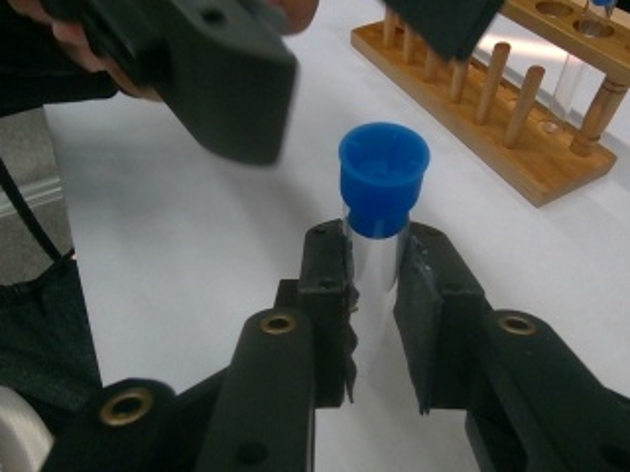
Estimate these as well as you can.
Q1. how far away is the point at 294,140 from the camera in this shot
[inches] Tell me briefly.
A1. Looks like 12.7 inches.

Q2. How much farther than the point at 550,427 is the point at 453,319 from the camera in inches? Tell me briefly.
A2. Estimated 1.1 inches.

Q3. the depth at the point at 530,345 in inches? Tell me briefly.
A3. About 2.5 inches from the camera.

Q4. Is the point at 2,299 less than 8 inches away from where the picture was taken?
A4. No.

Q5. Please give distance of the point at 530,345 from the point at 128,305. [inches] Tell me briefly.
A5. It's about 8.8 inches.

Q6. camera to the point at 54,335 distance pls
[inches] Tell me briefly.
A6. The camera is 11.2 inches from the point at 54,335.

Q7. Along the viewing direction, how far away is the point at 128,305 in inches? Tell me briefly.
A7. About 9.5 inches from the camera.

